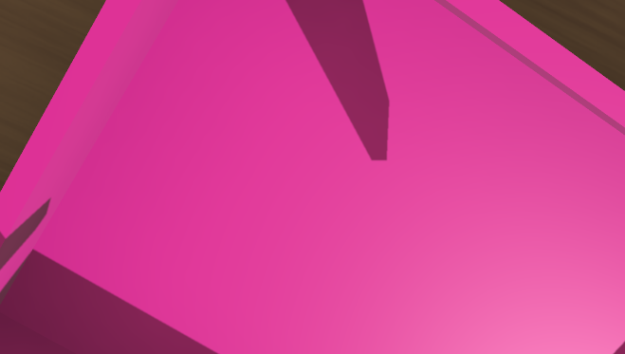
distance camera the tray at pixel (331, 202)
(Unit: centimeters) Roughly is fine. 18cm.
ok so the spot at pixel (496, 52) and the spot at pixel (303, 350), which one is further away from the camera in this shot The spot at pixel (303, 350).
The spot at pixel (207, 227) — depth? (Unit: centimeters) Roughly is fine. 19cm.
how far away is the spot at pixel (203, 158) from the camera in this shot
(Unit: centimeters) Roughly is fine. 18cm.
